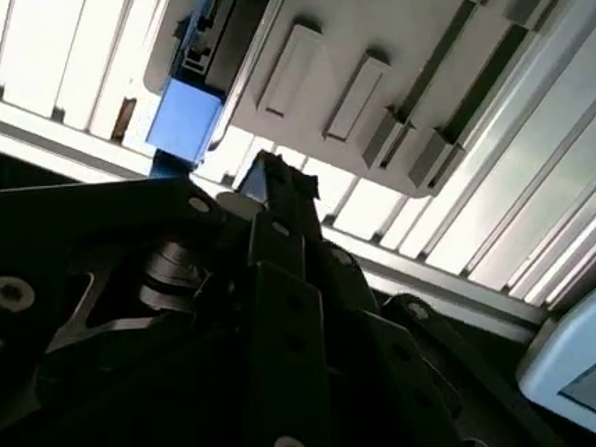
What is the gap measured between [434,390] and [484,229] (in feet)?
1.147

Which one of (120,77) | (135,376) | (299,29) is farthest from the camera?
(120,77)

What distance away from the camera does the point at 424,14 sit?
0.328 meters

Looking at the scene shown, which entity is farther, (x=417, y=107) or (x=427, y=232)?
(x=427, y=232)

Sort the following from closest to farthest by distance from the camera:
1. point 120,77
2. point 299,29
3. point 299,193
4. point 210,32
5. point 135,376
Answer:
point 135,376 → point 299,193 → point 210,32 → point 299,29 → point 120,77

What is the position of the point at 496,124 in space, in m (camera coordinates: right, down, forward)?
(0.130, -0.066, 0.379)

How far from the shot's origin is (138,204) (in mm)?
102

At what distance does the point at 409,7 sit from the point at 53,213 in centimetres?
28.7

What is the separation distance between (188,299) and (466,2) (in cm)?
28.6

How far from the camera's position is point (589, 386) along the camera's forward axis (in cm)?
46.6

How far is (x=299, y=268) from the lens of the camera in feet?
0.373

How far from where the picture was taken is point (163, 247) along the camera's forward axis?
4.14 inches

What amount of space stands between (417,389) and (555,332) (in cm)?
39.7

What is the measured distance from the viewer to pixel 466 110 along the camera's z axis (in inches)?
14.04

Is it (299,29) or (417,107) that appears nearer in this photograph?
(299,29)

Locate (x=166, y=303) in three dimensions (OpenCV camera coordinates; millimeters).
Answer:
(-26, 16, 108)

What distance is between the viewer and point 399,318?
0.397 feet

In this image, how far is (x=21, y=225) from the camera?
0.265 feet

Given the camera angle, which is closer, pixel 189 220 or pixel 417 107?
pixel 189 220

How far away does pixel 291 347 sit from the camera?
0.272 feet

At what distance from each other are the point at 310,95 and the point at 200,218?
248 mm

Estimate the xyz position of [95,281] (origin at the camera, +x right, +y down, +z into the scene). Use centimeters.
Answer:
(-3.6, 1.0, 9.5)

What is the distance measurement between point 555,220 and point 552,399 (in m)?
0.155
